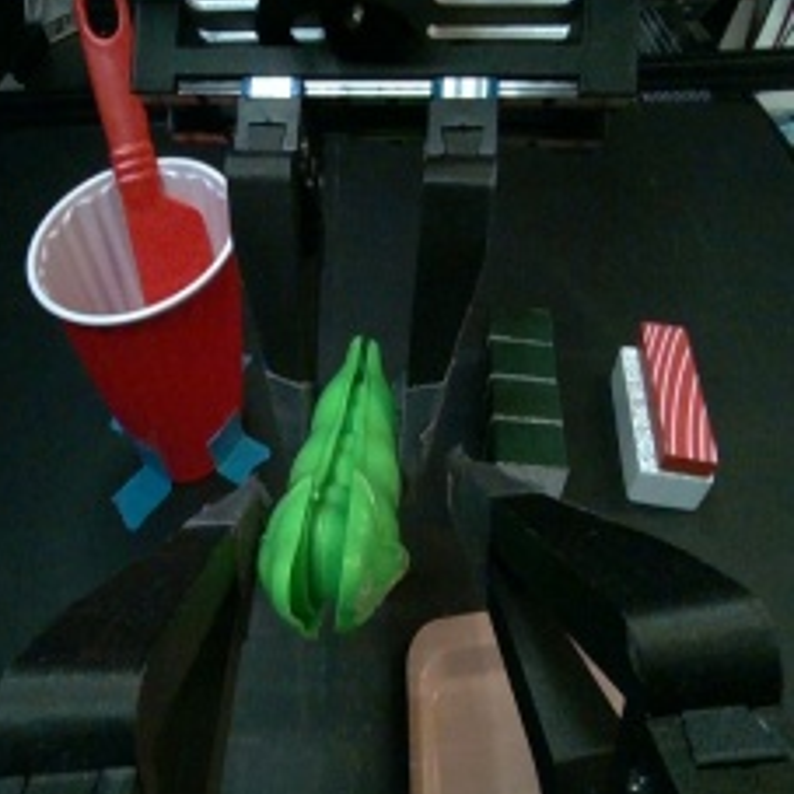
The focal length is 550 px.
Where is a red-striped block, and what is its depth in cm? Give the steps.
Position in the image: (683, 435)
Edge pixels: (651, 404), (699, 394)
Size in the image = √((699 - 651)² + (404 - 394)²) = 49 px
True size ≈ 3.2 cm
Depth = focal length × true size / size in the image = 550 × 3.2 / 49 = 35.9 cm
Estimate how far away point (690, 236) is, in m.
0.485
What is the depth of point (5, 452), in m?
0.398
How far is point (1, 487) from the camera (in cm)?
38.2
